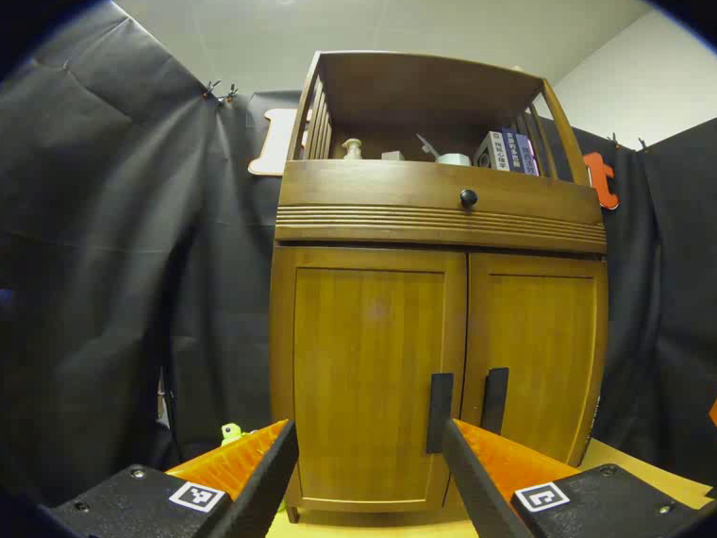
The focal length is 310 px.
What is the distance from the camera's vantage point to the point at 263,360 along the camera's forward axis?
784 millimetres

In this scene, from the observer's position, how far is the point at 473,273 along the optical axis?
0.407 m

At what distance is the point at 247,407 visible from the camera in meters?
0.753

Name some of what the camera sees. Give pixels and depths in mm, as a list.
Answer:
- round knob [469, 196]: 403 mm
- brown wooden shoe cabinet [440, 227]: 415 mm

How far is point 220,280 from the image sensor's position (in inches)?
31.83

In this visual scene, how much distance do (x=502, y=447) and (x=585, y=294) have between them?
17.11 inches

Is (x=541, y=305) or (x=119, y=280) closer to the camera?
(x=541, y=305)

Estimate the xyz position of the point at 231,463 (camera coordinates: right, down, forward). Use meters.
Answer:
(-0.052, 0.086, 0.088)

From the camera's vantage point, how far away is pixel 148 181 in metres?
0.602

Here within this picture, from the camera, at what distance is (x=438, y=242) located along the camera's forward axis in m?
0.411

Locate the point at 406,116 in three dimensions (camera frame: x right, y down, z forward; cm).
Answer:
(13.7, -52.8, 80.2)

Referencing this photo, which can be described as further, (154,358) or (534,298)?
(154,358)

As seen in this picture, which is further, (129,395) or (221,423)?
(221,423)

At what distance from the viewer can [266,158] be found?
87.9 centimetres

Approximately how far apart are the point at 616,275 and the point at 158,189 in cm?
152.0

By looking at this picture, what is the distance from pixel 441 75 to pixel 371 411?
845 millimetres

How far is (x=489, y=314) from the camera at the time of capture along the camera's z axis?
1.306ft

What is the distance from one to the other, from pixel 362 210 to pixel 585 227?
14.96 inches
